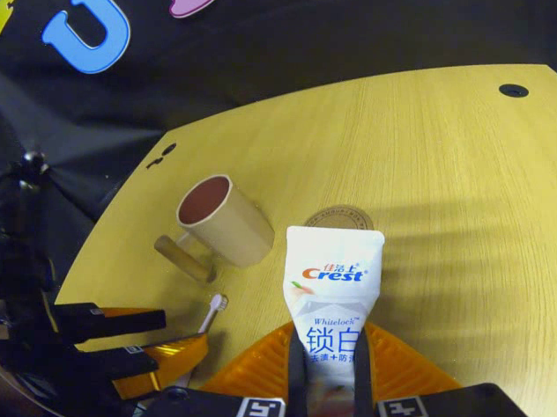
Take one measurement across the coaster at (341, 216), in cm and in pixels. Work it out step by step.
True size ≈ 6.8 cm
Edge pixels: (312, 215), (370, 218)
Size in the image = sqrt((370 - 312)^2 + (218 - 215)^2) = 58 px
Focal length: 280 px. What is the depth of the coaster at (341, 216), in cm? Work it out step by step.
Depth = focal length * true size / size in the image = 280 * 6.8 / 58 = 32.8 cm
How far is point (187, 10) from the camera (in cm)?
38.6
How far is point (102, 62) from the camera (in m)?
0.479
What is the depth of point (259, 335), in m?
0.258
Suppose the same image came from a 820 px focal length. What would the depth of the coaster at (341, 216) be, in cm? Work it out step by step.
Depth = focal length * true size / size in the image = 820 * 6.8 / 58 = 96.1 cm
